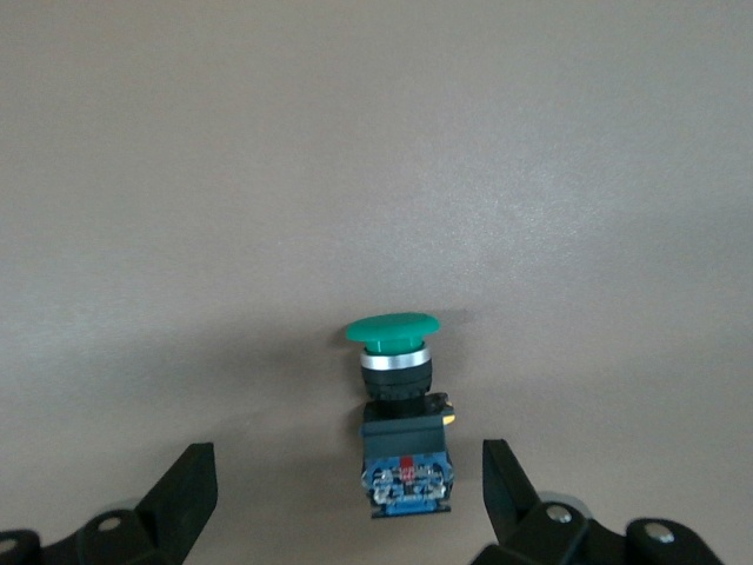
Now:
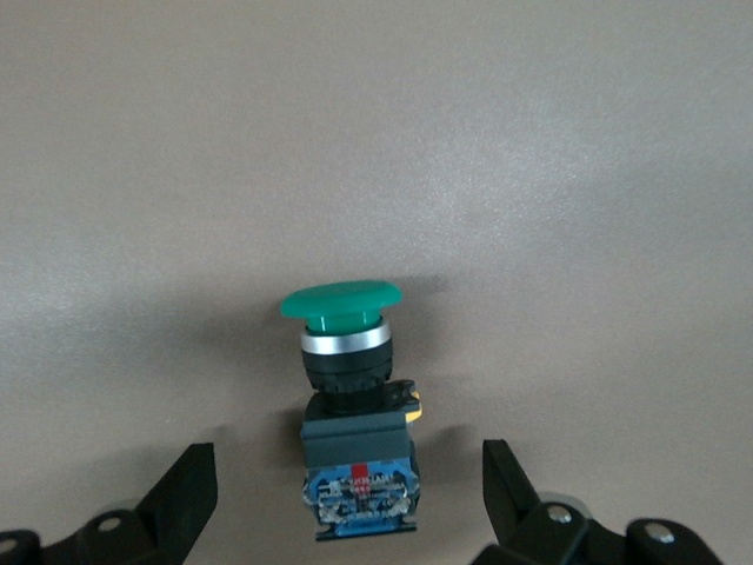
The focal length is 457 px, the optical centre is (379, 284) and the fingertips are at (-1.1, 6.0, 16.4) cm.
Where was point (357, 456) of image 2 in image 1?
[404, 450]
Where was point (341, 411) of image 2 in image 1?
[392, 414]
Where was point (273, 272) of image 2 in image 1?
[335, 305]
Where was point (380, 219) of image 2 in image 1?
[420, 264]
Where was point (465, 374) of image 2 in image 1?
[488, 389]
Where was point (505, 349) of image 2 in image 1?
[520, 369]
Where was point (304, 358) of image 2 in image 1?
[363, 372]
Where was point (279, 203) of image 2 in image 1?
[340, 250]
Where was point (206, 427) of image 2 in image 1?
[279, 428]
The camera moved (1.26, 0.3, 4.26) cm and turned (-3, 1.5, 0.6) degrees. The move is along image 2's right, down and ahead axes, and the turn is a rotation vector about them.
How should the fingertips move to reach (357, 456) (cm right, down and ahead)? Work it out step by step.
In image 1: (404, 450)
Lens distortion: small
With the camera's turn undone = (404, 450) rotated by (3, -1.5, -0.6) degrees = (393, 423)
Parallax in x = 393 - 357 = 36 px
Pixels from centre = 393 - 379 = 14 px
Depth = (focal length * move right - pixels from centre * move ahead) / parallax = (457 * 1.26 - 14 * 4.26) / 36 = (575.82 - 59.64) / 36 = 516.18 / 36 = 14.3 cm
Right of the camera = (x - centre x) * depth / focal length = (357 - 379) * 14.3 / 457 = -0.7 cm
Down from the camera = (y - centre y) * depth / focal length = (456 - 284) * 14.3 / 457 = 5.4 cm
Offset = (right, down, depth) - fingertips = (-0.7, 5.4, 14.3) - (-1.1, 6.0, 16.4) = (0.4, -0.6, -2.1) cm
Would the fingertips close on that exact spot? yes
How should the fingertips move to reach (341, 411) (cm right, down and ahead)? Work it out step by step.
In image 1: (392, 414)
Lens distortion: small
With the camera's turn undone = (392, 414) rotated by (3, -1.5, -0.6) degrees = (381, 388)
Parallax in x = 381 - 341 = 40 px
Pixels from centre = 381 - 379 = 2 px
Depth = (focal length * move right - pixels from centre * move ahead) / parallax = (457 * 1.26 - 2 * 4.26) / 40 = (575.82 - 8.52) / 40 = 567.3 / 40 = 14.2 cm
Right of the camera = (x - centre x) * depth / focal length = (341 - 379) * 14.2 / 457 = -1.2 cm
Down from the camera = (y - centre y) * depth / focal length = (411 - 284) * 14.2 / 457 = 3.9 cm
Offset = (right, down, depth) - fingertips = (-1.2, 3.9, 14.2) - (-1.1, 6.0, 16.4) = (-0.1, -2.1, -2.2) cm
Would the fingertips close on that exact spot? no
